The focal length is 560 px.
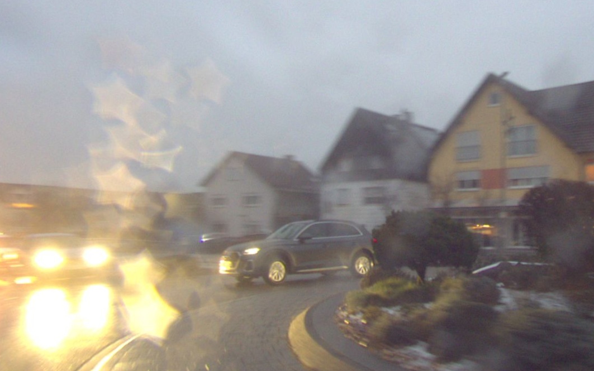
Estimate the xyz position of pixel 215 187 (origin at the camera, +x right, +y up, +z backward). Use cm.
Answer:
(-826, -27, -6005)

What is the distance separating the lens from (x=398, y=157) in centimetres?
4617

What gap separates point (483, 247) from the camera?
26.6ft

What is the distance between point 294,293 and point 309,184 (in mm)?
49220

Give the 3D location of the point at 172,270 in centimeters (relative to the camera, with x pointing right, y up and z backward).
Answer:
(-393, -267, -1862)

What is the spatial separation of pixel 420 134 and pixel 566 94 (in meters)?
17.3

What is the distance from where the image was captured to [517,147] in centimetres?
3667

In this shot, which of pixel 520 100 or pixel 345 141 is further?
pixel 345 141

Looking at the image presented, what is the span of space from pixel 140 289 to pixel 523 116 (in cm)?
2950

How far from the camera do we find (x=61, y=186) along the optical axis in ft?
279

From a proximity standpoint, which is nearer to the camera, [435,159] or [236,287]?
[236,287]

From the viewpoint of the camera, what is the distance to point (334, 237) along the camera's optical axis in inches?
614

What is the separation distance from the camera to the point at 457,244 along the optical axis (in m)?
7.65

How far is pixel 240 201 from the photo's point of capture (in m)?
57.5

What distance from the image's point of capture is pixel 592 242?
6.51m

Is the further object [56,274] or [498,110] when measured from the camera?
[498,110]

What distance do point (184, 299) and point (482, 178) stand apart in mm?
30433

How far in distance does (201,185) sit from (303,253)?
1864 inches

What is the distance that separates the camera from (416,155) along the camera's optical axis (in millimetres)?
48852

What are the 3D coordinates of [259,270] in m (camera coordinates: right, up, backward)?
(-0.93, -2.11, -14.35)

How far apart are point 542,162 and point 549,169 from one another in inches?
26.9

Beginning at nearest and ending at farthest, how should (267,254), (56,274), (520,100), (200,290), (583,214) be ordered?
(583,214), (200,290), (267,254), (56,274), (520,100)

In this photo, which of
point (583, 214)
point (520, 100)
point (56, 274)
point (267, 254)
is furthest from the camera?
point (520, 100)
